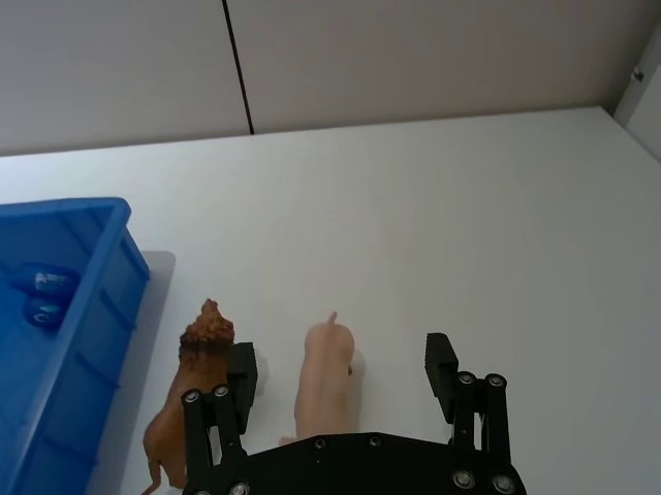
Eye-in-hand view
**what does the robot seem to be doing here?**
picking up toy animals

**Give me the range from the camera to the brown doll seen at column 171, row 429. No need to be exact.**
Approx. 21 cm

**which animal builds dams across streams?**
a beaver

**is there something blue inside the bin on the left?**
yes, there is

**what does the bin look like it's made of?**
blue plastic

